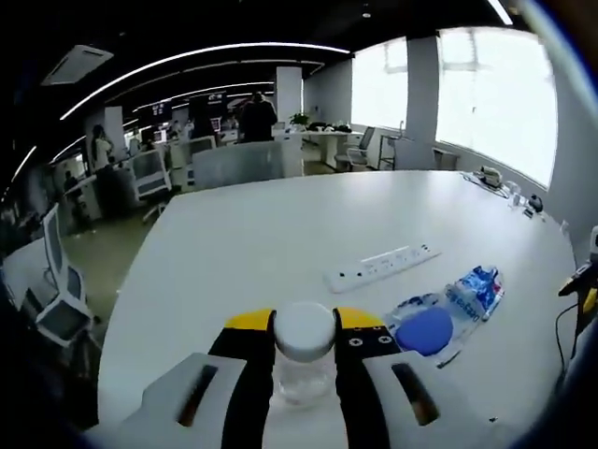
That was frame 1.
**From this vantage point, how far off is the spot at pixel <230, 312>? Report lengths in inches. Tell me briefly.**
Approximately 10.7 inches.

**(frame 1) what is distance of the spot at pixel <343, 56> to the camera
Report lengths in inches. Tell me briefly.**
135.6 inches or so.

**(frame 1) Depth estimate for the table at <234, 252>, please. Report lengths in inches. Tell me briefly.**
Roughly 15.9 inches from the viewpoint.

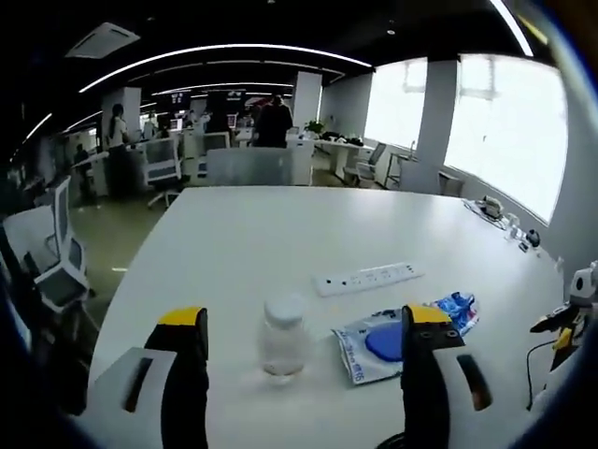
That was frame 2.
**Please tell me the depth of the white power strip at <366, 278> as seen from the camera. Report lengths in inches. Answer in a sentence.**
That's 16.3 inches.

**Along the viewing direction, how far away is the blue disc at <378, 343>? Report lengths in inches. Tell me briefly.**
Somewhere near 10.1 inches.

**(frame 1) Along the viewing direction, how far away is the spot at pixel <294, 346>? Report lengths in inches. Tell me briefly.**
Depth: 3.3 inches.

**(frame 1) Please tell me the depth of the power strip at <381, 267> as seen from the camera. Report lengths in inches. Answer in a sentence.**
Its depth is about 14.2 inches.

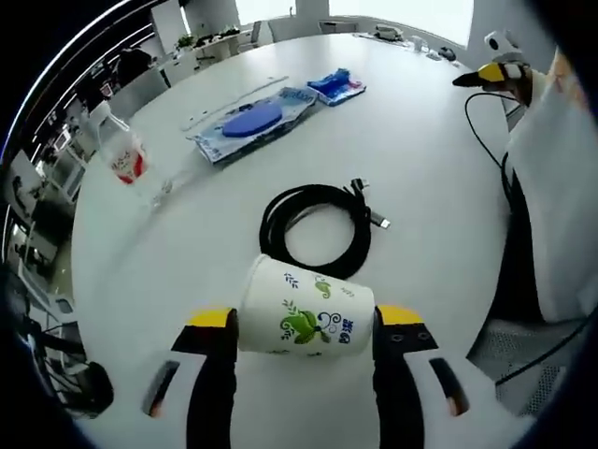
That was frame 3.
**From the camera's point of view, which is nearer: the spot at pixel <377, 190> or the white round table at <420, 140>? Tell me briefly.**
Should be the spot at pixel <377, 190>.

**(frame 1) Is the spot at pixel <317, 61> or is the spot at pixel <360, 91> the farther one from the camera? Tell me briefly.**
The spot at pixel <317, 61>, I'd say.

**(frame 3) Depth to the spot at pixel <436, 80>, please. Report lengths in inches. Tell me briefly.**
16.8 inches, roughly.

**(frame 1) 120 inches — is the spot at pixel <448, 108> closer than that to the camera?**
yes

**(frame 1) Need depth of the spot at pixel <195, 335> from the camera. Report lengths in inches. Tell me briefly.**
Estimated at 8.9 inches.

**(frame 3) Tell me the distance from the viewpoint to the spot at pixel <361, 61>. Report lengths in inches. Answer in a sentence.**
That's 18.7 inches.

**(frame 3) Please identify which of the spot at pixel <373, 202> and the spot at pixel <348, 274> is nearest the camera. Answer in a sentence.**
The spot at pixel <348, 274> is the nearer one.

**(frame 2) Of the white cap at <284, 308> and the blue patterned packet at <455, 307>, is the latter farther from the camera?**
yes

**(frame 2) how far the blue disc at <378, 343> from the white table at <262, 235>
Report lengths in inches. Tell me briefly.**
Looks like 15.2 inches.

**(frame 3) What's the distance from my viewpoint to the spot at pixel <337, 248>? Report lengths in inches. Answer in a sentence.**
The depth is 7.3 inches.

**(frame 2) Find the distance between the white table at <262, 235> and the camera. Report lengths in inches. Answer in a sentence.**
The white table at <262, 235> sits about 20.5 inches away.

